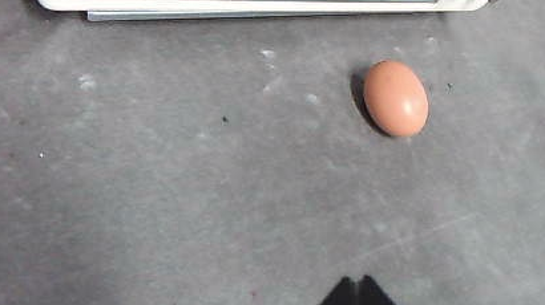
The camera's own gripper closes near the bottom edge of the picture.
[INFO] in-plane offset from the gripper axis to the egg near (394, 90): Right 2.5 centimeters, then down 4.2 centimeters.
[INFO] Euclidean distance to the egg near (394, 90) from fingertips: 31.8 centimeters.
